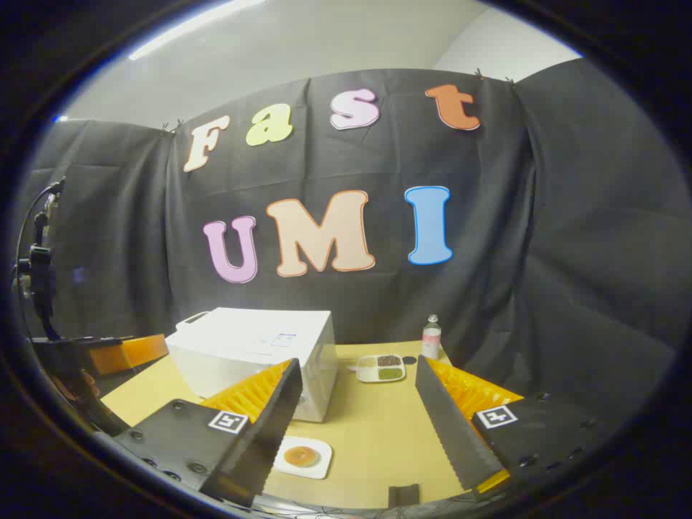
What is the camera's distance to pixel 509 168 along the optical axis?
0.632m

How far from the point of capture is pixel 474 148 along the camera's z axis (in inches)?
26.06

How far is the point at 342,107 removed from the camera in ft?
2.352

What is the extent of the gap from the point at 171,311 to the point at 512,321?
1.720 m

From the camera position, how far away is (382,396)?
549mm

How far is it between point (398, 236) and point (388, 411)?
0.630 m

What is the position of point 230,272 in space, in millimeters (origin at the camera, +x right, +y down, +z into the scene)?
(-510, 60, 919)

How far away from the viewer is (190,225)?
916 mm

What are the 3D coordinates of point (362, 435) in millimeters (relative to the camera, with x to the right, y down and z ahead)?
(36, 485, 403)

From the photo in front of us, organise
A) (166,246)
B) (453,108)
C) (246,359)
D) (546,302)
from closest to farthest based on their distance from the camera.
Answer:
(246,359) < (546,302) < (453,108) < (166,246)

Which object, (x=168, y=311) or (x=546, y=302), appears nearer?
(x=546, y=302)

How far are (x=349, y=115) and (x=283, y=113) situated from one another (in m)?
0.291

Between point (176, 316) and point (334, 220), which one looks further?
point (176, 316)

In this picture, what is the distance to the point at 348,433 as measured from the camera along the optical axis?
41.2cm

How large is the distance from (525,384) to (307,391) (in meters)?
0.898

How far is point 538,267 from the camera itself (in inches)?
24.22

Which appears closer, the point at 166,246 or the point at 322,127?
the point at 322,127

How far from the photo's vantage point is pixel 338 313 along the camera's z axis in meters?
0.859

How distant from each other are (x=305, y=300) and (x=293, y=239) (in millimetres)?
271

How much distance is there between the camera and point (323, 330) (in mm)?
577

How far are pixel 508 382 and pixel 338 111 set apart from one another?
150.5 centimetres

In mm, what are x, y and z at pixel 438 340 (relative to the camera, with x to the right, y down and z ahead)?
(299, 298, 659)

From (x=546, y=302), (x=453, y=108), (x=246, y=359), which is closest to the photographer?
(x=246, y=359)
